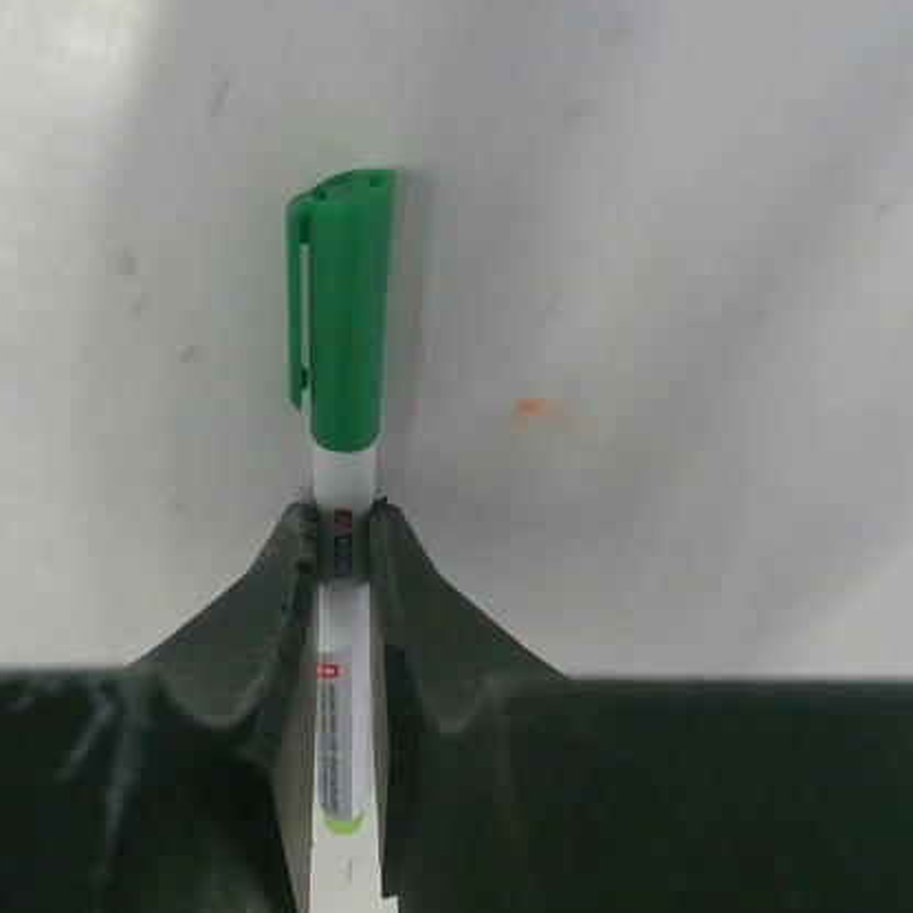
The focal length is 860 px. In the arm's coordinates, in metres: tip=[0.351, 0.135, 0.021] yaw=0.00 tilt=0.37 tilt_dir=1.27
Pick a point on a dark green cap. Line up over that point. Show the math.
Dark green cap: at (339, 218)
Spot straight below the gripper: (345, 515)
Offset right in the image ≈ -0.001 m
Offset up in the image ≈ 0.057 m
Image right, in the arm's axes = (cos(yaw), sin(yaw)) = (cos(0.00), sin(0.00)) = (1.000, 0.000)
Image up, in the arm's axes = (-sin(yaw), cos(yaw)) = (0.000, 1.000)
Move = offset right × image right + offset up × image up = -0.001 × (1.000, 0.000) + 0.057 × (0.000, 1.000) = (-0.001, 0.057) m
Goal = tip + move = (0.351, 0.135) + (-0.001, 0.057) = (0.350, 0.192) m
Length of the move = √((-0.001)² + 0.057²) = 0.057 m
Already lined up (within 0.02 m)? 0.057 ≥ 0.02, so no
